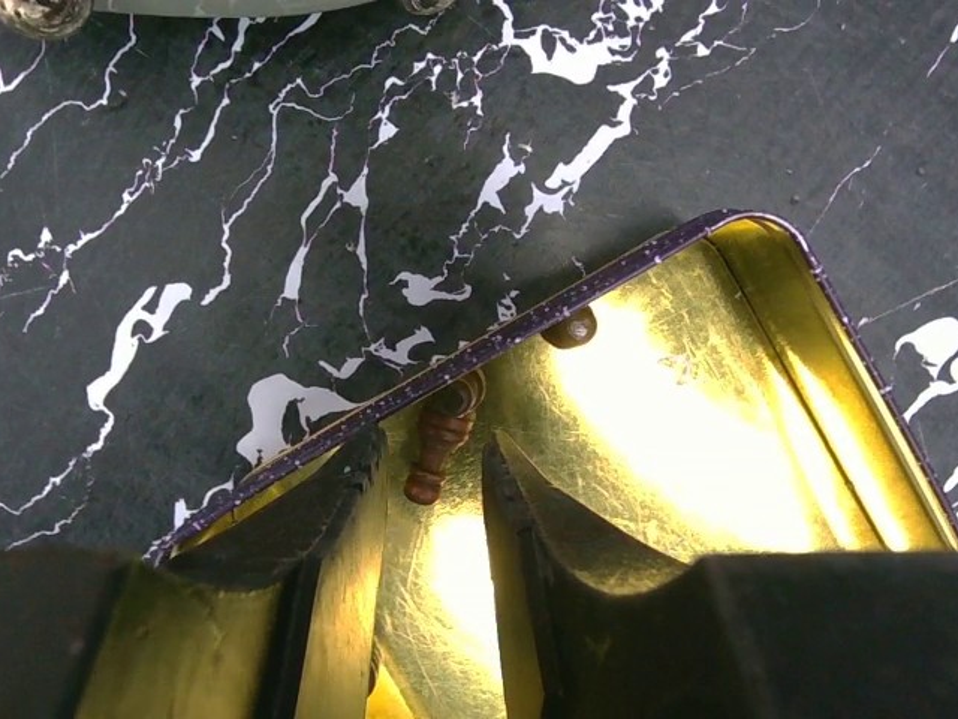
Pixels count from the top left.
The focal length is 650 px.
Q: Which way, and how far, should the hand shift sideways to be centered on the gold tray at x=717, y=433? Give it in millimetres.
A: Approximately 83 mm to the right.
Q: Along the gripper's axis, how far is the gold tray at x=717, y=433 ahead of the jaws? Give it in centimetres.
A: Around 2.3 cm forward.
